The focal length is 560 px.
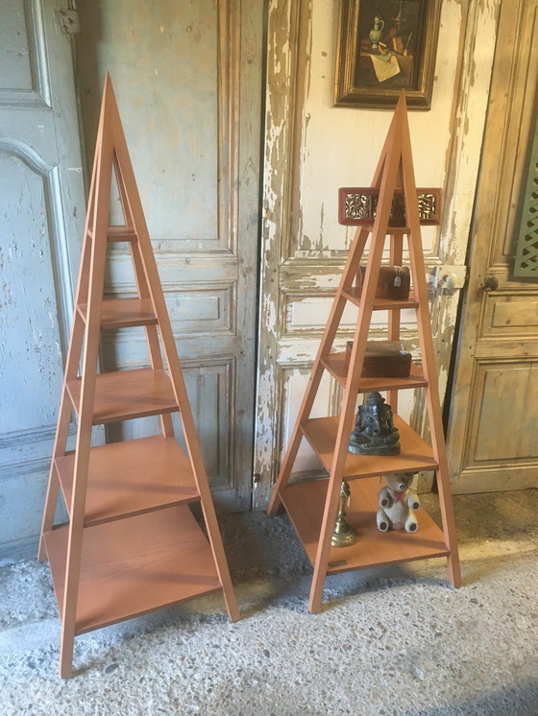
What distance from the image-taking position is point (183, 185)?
2.07 meters

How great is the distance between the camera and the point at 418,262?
181 centimetres

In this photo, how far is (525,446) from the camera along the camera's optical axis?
2.69 meters

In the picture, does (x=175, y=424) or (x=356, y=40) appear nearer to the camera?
(x=356, y=40)

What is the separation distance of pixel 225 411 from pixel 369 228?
1001 millimetres

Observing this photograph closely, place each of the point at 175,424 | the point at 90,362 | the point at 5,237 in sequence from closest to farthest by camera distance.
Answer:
1. the point at 90,362
2. the point at 5,237
3. the point at 175,424

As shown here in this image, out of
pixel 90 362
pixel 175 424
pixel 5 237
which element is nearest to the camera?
pixel 90 362

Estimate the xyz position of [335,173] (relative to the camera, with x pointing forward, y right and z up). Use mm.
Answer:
(2158, 259, 716)

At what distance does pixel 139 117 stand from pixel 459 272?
4.58 ft

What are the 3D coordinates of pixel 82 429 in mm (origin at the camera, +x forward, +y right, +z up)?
(1548, -519, -199)

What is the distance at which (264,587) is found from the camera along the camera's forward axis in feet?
6.90

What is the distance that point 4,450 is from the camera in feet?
6.79

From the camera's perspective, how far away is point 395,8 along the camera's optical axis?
1978mm

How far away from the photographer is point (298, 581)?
214 centimetres

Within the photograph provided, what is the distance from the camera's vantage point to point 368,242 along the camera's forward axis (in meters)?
2.28

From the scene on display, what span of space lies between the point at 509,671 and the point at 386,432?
845 mm

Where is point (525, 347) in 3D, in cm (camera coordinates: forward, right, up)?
(251, 116, 5)

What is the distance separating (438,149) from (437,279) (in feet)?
1.69

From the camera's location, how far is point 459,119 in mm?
2162

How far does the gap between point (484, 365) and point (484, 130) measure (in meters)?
0.99

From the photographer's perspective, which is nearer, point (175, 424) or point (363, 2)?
point (363, 2)

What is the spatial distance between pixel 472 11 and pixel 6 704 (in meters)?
2.78

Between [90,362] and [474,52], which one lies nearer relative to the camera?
[90,362]
